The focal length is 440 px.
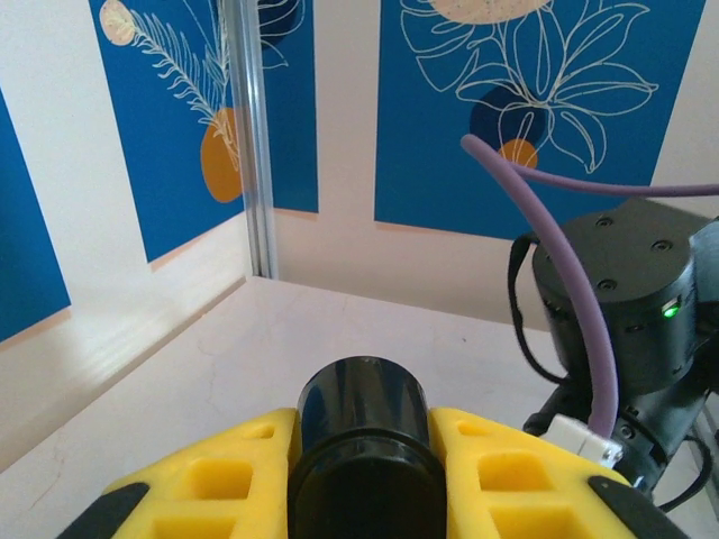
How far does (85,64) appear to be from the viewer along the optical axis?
1.663 feet

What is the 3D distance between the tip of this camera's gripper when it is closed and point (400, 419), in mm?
24

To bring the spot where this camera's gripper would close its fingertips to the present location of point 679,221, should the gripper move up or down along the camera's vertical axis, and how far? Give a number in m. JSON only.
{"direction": "up", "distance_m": 0.054}

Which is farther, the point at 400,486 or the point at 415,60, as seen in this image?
the point at 415,60

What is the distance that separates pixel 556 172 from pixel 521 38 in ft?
0.651

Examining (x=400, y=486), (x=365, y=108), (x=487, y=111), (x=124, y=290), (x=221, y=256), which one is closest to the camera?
(x=400, y=486)

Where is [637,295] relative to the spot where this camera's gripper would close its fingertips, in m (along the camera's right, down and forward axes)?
(0.099, -0.025, 0.065)

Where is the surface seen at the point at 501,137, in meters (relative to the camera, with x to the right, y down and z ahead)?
(0.218, -0.203, 0.679)

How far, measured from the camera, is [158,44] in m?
0.600

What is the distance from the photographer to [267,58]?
0.758 meters

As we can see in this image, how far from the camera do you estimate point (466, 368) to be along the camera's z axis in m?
0.629

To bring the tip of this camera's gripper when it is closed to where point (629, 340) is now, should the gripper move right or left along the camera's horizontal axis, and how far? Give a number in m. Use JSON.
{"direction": "right", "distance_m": 0.102}

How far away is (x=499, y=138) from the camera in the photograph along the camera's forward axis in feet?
2.233

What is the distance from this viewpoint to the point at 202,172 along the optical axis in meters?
0.724

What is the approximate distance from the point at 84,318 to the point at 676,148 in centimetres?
82.0

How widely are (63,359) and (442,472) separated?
0.603 m

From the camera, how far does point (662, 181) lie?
2.053 feet

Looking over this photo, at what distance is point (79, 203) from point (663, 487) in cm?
72.6

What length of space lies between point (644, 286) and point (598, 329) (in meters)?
0.023

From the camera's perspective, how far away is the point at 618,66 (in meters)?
0.590

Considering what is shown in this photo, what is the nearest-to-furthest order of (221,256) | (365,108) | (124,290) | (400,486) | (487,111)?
1. (400,486)
2. (124,290)
3. (487,111)
4. (365,108)
5. (221,256)

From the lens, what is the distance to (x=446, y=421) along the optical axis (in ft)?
0.274

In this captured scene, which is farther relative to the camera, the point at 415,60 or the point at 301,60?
the point at 301,60

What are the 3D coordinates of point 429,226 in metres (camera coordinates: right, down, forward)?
(0.122, -0.075, 0.777)

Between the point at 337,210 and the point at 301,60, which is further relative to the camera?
the point at 337,210

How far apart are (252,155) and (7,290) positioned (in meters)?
0.455

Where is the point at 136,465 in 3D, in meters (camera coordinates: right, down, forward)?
(-0.244, 0.214, 0.477)
